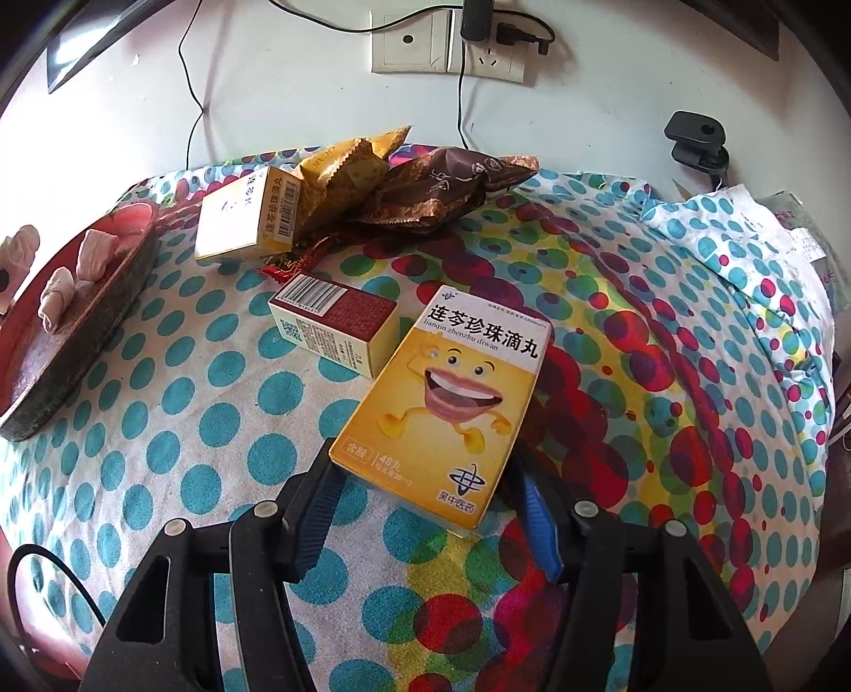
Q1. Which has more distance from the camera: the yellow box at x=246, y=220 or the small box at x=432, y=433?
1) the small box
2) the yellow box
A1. 2

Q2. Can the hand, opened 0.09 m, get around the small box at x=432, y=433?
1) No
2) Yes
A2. 2

